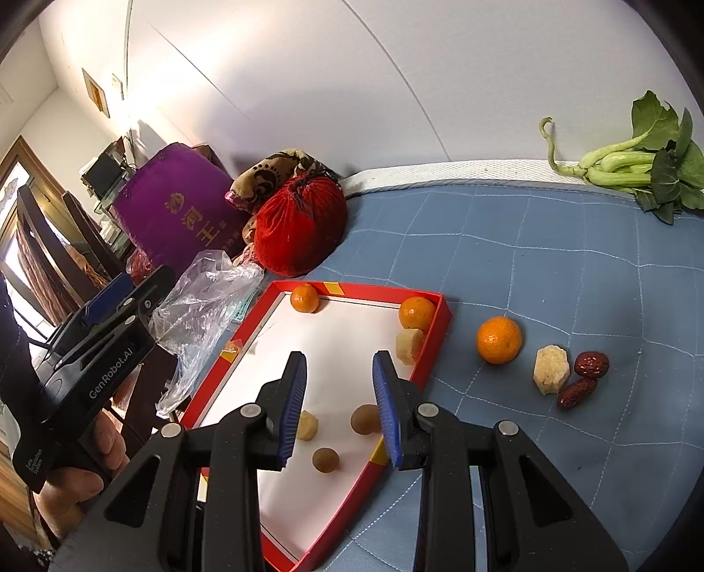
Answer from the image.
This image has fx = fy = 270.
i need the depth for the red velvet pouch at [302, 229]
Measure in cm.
Maybe 36.2 centimeters.
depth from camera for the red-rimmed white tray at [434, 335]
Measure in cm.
Roughly 19.8 centimeters from the viewpoint.
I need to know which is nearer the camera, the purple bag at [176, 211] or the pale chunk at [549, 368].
Should be the pale chunk.
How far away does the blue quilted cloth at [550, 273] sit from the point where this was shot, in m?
About 0.175 meters from the camera.
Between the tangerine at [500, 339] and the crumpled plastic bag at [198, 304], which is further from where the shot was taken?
The crumpled plastic bag, I'd say.
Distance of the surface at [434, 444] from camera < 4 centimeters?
no
